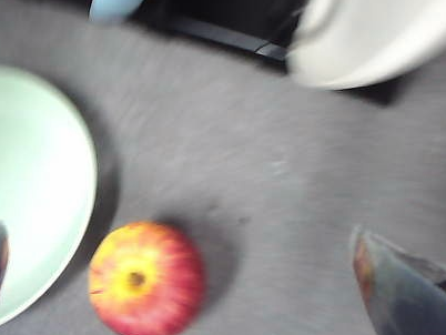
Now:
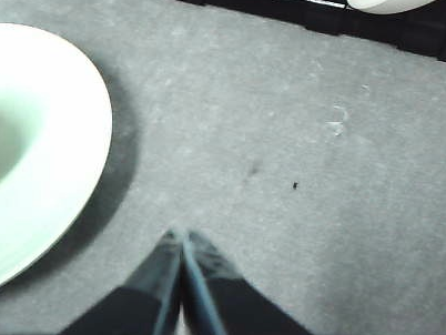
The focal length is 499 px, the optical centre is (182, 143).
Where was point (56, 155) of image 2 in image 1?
[52, 195]
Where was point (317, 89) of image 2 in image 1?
[265, 129]
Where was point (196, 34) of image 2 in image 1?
[164, 73]
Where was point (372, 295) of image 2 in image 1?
[295, 310]
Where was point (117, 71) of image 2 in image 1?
[97, 108]
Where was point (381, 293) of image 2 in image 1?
[302, 308]
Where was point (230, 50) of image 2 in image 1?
[193, 89]
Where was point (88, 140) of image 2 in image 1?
[77, 184]
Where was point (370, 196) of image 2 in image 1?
[300, 229]
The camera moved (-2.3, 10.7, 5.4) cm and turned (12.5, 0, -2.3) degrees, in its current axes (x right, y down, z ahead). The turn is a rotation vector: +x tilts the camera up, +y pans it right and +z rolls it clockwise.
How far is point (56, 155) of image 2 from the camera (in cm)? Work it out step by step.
Match in image 1: (52, 195)
Lens distortion: small
Without the rotation = (52, 195) rotated by (-12.5, 0, 2.3) degrees = (42, 304)
Shift in y = 304 - 155 = 149 px
Pixels from centre = 304 - 143 = 161 px
Depth = (focal length × move down - pixels from centre × move ahead) / shift = (499 × 10.7 - 161 × 5.4) / 149 = (5339.3 - 869.4) / 149 = 4469.9 / 149 = 30.0 cm
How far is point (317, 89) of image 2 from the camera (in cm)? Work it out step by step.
Match in image 1: (265, 129)
Lens distortion: small
Without the rotation = (265, 129) rotated by (-12.5, 0, 2.3) degrees = (265, 242)
Shift in y = 242 - 89 = 153 px
Pixels from centre = 242 - 143 = 99 px
Depth = (focal length × move down - pixels from centre × move ahead) / shift = (499 × 10.7 - 99 × 5.4) / 153 = (5339.3 - 534.6) / 153 = 4804.7 / 153 = 31.4 cm
